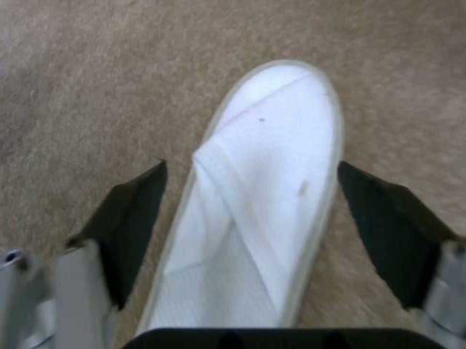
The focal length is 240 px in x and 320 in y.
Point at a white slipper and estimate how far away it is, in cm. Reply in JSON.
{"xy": [253, 272], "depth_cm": 14.0}
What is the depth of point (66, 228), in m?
0.187
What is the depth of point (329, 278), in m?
0.146
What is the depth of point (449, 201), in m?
0.158
